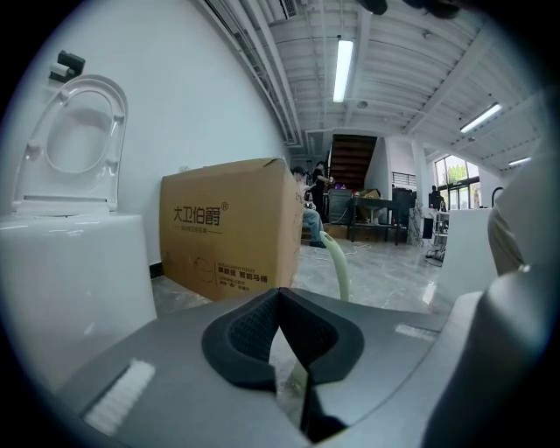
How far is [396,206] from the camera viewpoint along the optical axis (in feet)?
6.82

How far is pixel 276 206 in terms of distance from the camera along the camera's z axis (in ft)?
1.51

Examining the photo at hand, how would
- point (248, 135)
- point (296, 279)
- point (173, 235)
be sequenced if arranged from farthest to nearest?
1. point (248, 135)
2. point (296, 279)
3. point (173, 235)

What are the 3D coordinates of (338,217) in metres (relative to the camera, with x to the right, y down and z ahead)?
(1.352, -0.132, 2.896)

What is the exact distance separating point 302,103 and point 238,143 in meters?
2.02

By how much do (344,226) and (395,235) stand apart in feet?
3.62

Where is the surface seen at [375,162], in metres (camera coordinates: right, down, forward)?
(2.746, -1.740, 3.086)

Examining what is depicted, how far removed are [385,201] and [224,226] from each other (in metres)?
2.78

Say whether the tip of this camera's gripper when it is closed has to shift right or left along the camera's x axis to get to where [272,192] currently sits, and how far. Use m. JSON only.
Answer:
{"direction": "left", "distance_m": 0.033}

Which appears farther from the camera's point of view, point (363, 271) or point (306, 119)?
point (306, 119)

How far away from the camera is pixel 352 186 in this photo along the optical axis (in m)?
4.26

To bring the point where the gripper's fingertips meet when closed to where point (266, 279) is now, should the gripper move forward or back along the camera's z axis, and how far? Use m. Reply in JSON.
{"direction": "forward", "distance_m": 0.374}

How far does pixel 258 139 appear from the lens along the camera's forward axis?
6.167 feet

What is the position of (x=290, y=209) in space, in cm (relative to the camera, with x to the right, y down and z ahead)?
(4.2, -5.4, 52.1)

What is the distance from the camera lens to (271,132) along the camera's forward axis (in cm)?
237.9

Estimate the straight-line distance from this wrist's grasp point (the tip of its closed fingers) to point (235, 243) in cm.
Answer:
43.2

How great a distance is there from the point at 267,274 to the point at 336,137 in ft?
13.16

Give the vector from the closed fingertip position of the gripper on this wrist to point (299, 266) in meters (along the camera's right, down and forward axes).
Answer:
(0.168, 0.327, 1.007)

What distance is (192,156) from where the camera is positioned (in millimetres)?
847

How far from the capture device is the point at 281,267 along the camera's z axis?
0.50 meters

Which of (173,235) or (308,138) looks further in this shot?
(308,138)

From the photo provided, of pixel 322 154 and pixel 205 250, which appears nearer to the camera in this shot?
pixel 205 250

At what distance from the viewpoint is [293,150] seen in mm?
3923

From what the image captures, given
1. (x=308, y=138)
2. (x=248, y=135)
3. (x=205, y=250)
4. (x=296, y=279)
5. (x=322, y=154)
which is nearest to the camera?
(x=205, y=250)

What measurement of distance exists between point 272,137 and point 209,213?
8.509ft

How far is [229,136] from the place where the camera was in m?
1.23

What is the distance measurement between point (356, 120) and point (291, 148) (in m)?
1.98
